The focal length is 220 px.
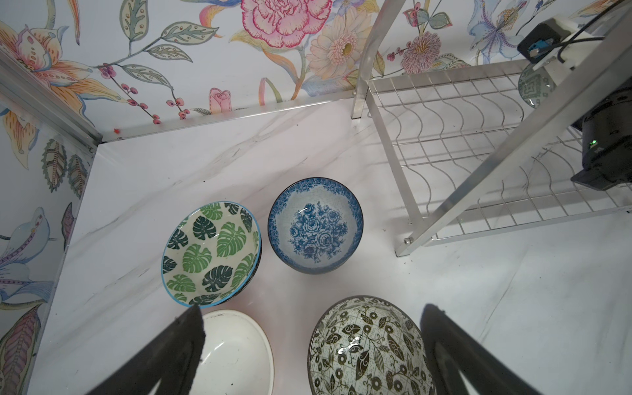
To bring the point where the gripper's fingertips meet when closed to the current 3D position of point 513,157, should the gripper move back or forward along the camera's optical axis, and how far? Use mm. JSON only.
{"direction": "forward", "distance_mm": 40}

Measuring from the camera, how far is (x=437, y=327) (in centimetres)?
8.3

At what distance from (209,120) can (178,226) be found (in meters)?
0.268

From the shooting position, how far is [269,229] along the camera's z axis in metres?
0.270

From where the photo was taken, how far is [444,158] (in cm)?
39.4

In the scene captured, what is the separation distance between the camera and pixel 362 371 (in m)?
0.246

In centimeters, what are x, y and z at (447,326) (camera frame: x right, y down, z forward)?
(4.8, 4.5, 7.9)

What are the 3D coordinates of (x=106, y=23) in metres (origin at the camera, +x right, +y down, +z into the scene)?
(-0.308, -0.236, 0.329)

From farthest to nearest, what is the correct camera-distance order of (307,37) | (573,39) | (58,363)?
(307,37) → (58,363) → (573,39)

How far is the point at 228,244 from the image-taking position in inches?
12.24

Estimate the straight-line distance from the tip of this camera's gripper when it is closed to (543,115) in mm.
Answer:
148

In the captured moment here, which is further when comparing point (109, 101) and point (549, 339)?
point (109, 101)

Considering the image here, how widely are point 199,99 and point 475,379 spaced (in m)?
0.525

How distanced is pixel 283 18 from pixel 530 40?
0.346 m

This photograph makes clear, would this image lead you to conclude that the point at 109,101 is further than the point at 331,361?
Yes

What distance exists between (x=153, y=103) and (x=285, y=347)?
0.472m

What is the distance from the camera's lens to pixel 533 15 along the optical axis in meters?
0.479

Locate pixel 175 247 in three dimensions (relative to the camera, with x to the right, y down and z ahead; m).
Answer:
(-0.172, 0.064, 0.277)

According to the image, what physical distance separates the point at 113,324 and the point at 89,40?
0.393 m

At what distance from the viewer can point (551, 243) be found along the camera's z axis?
328 millimetres

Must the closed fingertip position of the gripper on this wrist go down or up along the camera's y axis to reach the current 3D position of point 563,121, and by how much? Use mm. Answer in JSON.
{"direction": "up", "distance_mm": 84}

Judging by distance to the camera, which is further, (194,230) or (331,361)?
(194,230)

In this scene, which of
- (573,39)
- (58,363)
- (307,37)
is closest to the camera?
(573,39)

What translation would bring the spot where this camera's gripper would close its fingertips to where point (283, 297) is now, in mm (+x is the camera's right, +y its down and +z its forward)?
(-41, 83, 207)

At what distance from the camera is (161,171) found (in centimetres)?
39.6

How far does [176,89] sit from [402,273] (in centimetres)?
49.8

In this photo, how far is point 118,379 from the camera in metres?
0.061
